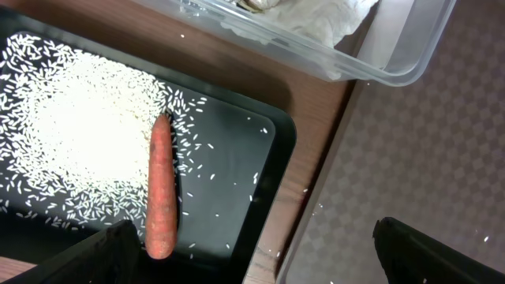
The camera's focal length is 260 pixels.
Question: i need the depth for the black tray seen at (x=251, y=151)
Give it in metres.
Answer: 0.255 m, roughly.

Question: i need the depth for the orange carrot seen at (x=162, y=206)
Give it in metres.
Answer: 0.227 m, roughly.

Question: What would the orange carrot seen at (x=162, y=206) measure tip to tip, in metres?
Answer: Roughly 0.129 m.

